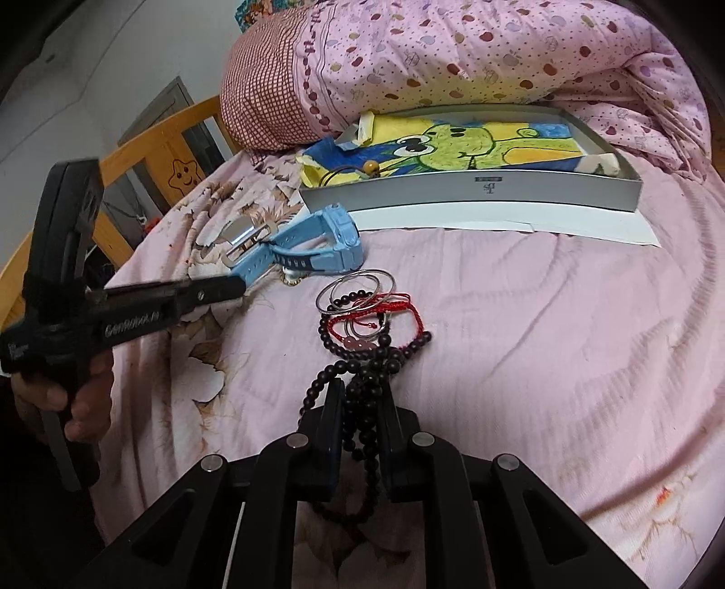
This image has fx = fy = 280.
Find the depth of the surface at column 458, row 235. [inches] 7.7 inches.
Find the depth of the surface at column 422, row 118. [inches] 13.7 inches.
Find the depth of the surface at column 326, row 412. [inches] 3.7 inches.
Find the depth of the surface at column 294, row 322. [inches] 7.4 inches.
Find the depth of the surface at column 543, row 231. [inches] 6.7 inches.
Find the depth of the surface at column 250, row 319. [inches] 8.1 inches.
